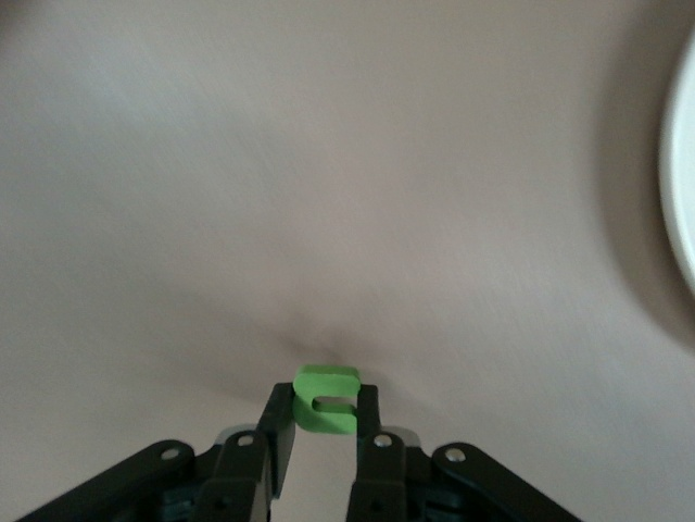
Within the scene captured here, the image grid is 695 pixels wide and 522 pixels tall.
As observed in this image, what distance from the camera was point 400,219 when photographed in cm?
17.2

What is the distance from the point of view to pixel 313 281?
0.570 feet

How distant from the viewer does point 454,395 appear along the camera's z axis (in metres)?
0.177

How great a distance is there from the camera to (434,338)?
17.6cm

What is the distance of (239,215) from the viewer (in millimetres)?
172

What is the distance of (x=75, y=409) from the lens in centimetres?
17.8

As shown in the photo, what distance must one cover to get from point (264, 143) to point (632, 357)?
177mm

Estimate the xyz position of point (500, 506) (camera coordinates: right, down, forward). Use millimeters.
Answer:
(33, 52, 91)

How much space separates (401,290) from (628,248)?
0.095 m

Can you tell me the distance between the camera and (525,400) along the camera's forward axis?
6.99 inches

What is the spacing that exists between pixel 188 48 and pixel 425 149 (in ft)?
0.338

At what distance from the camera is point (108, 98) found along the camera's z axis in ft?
0.552

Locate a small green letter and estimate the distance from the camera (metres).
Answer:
(306,402), 0.150 metres

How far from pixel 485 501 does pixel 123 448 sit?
157 mm

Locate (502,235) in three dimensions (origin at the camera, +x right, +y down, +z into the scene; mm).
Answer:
(62, -12, 172)
